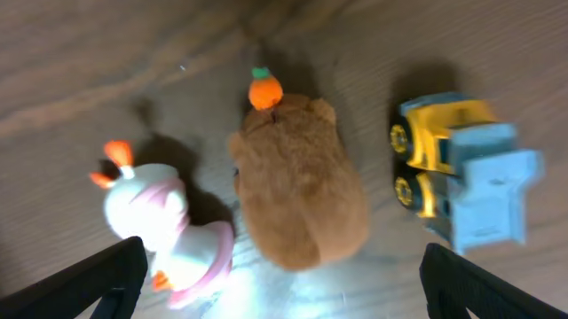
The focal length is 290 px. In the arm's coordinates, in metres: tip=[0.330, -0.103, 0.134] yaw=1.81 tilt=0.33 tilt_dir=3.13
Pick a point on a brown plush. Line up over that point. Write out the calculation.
Brown plush: pixel (300, 191)
Spot straight below the gripper: (271, 206)
Offset right in the picture ≈ 0.016 m
Offset up in the picture ≈ 0.010 m
Picture right, in the arm's axes = (cos(yaw), sin(yaw)) = (cos(1.81), sin(1.81)) = (-0.237, 0.972)
Picture up, in the arm's axes = (-sin(yaw), cos(yaw)) = (-0.972, -0.237)
Move = offset right × picture right + offset up × picture up = 0.016 × (-0.237, 0.972) + 0.010 × (-0.972, -0.237) = (-0.014, 0.013) m
New position = tip + move = (0.330, -0.103) + (-0.014, 0.013) = (0.316, -0.090) m
Distance to move = √((-0.014)² + 0.013²) = 0.019 m
Lined up before the move (within 0.02 m)? 0.019 < 0.02, so yes
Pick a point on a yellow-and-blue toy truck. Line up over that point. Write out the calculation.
Yellow-and-blue toy truck: pixel (461, 177)
Spot straight below the gripper: (271, 206)
Offset right in the picture ≈ 0.114 m
Offset up in the picture ≈ 0.015 m
Picture right, in the arm's axes = (cos(yaw), sin(yaw)) = (cos(1.81), sin(1.81)) = (-0.237, 0.972)
Picture up, in the arm's axes = (-sin(yaw), cos(yaw)) = (-0.972, -0.237)
Move = offset right × picture right + offset up × picture up = 0.114 × (-0.237, 0.972) + 0.015 × (-0.972, -0.237) = (-0.042, 0.107) m
New position = tip + move = (0.330, -0.103) + (-0.042, 0.107) = (0.288, 0.004) m
Distance to move = √((-0.042)² + 0.107²) = 0.115 m
Lined up before the move (within 0.02 m)? 0.115 ≥ 0.02, so no
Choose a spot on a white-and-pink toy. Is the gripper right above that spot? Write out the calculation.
White-and-pink toy: pixel (164, 225)
Spot straight below the gripper: (271, 206)
Offset right in the picture ≈ -0.070 m
Offset up in the picture ≈ -0.021 m
Picture right, in the arm's axes = (cos(yaw), sin(yaw)) = (cos(1.81), sin(1.81)) = (-0.237, 0.972)
Picture up, in the arm's axes = (-sin(yaw), cos(yaw)) = (-0.972, -0.237)
Move = offset right × picture right + offset up × picture up = -0.070 × (-0.237, 0.972) + (-0.021) × (-0.972, -0.237) = (0.037, -0.063) m
New position = tip + move = (0.330, -0.103) + (0.037, -0.063) = (0.367, -0.166) m
Distance to move = √(0.037² + (-0.063)²) = 0.073 m
Lined up (within 0.02 m)? 0.073 ≥ 0.02, so no
